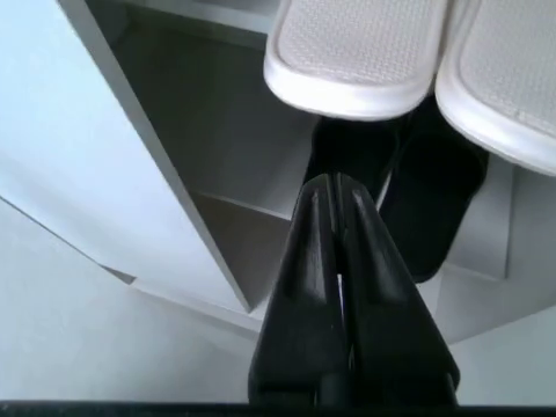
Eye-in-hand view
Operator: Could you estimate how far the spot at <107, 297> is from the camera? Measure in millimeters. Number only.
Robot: 854
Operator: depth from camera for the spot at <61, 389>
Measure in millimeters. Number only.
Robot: 763
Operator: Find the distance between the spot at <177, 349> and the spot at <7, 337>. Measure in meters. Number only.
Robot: 0.375
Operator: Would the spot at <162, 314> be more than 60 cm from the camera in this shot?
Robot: Yes
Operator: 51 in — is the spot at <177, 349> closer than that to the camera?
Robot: Yes
